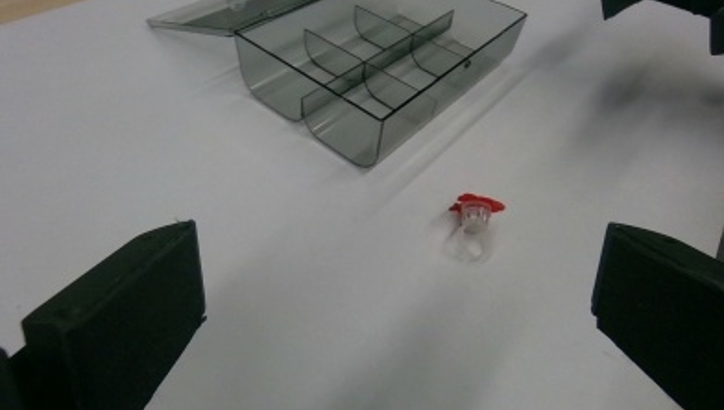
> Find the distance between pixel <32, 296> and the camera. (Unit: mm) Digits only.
188
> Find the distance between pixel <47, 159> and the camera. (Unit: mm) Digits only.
240
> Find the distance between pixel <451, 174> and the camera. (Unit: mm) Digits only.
258
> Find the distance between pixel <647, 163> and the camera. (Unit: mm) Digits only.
279
